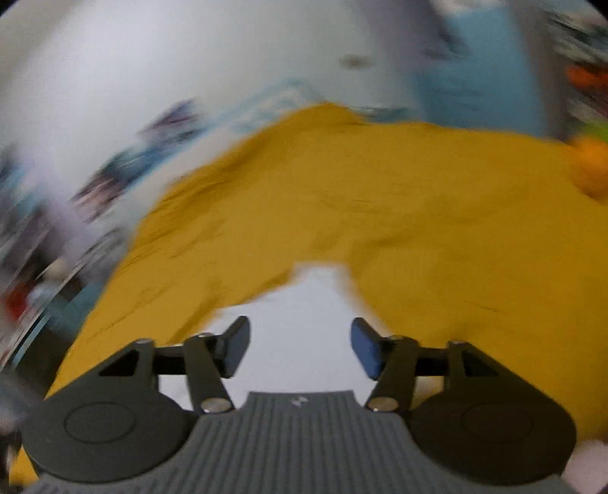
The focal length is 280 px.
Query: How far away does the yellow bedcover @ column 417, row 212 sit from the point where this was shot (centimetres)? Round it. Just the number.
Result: 47
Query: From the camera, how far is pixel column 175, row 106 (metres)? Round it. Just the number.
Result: 1.81
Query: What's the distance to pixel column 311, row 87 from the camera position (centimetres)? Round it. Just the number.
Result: 189
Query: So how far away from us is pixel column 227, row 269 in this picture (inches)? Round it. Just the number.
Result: 29
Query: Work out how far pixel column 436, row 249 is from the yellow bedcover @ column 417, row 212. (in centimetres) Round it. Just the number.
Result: 12
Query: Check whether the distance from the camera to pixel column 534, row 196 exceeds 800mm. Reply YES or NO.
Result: NO
